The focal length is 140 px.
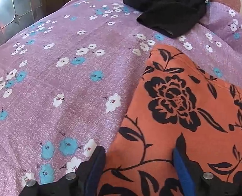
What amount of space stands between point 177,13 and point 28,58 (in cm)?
37.7

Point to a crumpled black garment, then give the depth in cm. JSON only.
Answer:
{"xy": [168, 6], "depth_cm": 31.0}

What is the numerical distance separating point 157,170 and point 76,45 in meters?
0.261

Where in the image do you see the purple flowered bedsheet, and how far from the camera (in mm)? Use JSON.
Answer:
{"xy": [50, 83], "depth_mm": 197}

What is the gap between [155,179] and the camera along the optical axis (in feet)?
0.329

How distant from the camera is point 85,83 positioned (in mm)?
197

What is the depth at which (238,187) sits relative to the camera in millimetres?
50

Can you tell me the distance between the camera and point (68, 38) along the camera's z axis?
0.283 meters

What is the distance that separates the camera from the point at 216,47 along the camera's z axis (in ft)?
0.979

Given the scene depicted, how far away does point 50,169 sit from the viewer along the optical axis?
0.120m

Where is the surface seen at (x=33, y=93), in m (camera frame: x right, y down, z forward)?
(-0.131, -0.010, 0.184)

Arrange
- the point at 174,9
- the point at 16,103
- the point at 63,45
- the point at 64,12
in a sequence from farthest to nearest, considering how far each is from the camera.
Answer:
the point at 64,12
the point at 174,9
the point at 63,45
the point at 16,103

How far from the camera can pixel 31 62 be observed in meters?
0.232

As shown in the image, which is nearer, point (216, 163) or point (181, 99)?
point (216, 163)

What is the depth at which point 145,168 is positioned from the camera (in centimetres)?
10.7

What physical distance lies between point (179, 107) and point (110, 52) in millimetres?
159

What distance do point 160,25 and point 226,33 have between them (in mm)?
236

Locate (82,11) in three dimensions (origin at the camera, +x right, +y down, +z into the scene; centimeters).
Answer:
(-13.1, -28.4, 39.1)

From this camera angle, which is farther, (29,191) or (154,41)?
(154,41)
